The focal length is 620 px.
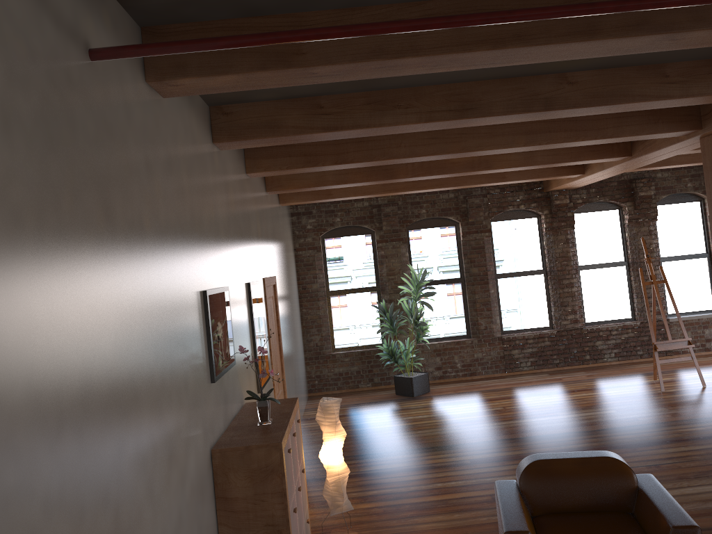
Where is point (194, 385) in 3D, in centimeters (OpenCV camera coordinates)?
(-86, 78, 326)

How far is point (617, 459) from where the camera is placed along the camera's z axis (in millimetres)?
4051

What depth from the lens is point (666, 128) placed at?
19.5 ft

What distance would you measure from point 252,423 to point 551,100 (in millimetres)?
3050

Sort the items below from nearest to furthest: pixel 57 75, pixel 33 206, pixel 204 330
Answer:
pixel 33 206 < pixel 57 75 < pixel 204 330

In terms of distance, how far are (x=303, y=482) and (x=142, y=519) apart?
223 centimetres

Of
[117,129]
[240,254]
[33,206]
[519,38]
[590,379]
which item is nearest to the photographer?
[33,206]

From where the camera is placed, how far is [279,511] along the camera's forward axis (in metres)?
3.46

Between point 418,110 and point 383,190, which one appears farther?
point 383,190

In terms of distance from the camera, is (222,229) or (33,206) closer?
(33,206)

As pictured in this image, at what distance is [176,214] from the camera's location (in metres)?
3.24

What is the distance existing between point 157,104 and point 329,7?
982mm

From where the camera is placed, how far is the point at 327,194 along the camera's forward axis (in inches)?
346

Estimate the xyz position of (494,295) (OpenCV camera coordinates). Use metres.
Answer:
(2.40, 0.99, 10.73)

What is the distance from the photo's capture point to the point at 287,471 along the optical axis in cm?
359

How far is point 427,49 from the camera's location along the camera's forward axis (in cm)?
294

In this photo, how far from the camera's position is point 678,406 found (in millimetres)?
7684

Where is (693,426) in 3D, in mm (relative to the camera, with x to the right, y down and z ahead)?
(3747, 2087, 6836)

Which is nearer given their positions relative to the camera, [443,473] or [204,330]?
[204,330]

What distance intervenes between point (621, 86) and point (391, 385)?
724 cm

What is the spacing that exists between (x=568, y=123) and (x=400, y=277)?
524cm

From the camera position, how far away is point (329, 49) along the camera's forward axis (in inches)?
116

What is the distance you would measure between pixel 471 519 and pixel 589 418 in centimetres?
318
